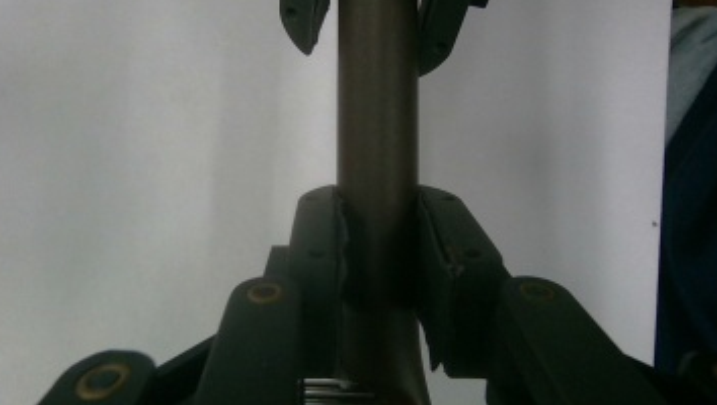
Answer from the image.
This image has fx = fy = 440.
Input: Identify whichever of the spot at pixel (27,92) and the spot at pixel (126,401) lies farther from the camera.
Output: the spot at pixel (27,92)
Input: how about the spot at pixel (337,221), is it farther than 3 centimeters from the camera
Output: yep
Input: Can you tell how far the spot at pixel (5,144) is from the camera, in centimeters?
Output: roughly 15.9 centimeters
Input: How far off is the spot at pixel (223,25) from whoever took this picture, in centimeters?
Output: roughly 17.0 centimeters
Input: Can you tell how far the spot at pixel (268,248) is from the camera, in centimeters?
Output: roughly 16.4 centimeters
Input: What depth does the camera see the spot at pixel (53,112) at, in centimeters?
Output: roughly 16.1 centimeters
